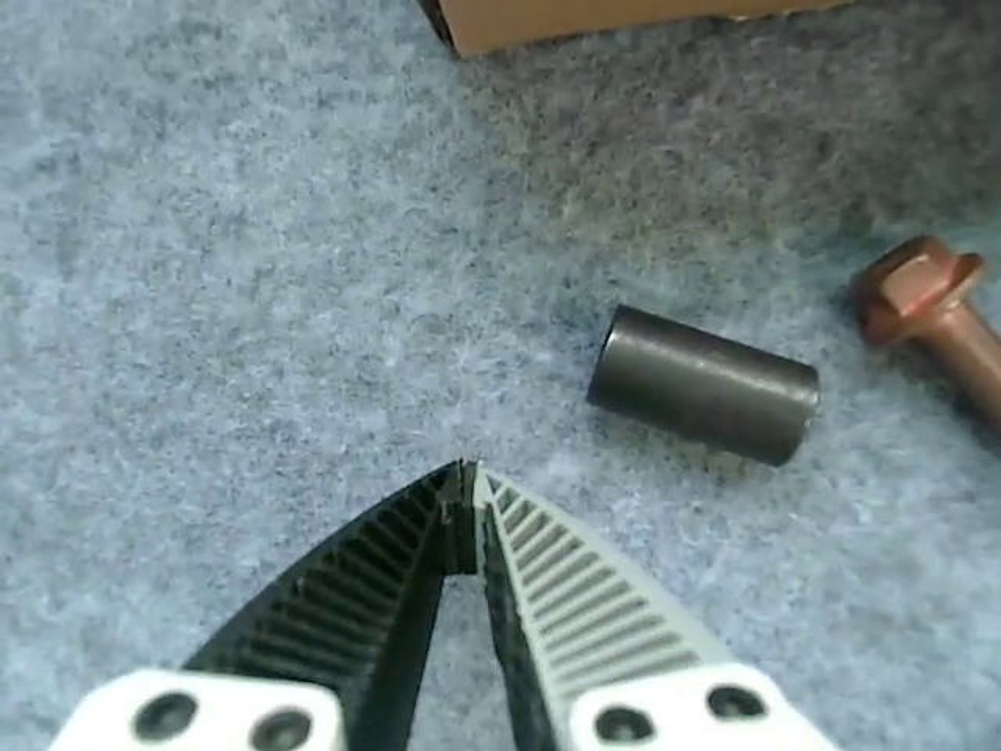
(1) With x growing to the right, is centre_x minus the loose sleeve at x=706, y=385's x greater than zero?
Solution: no
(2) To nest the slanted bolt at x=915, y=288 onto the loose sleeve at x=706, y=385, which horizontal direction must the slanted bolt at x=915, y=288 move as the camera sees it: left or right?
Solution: left
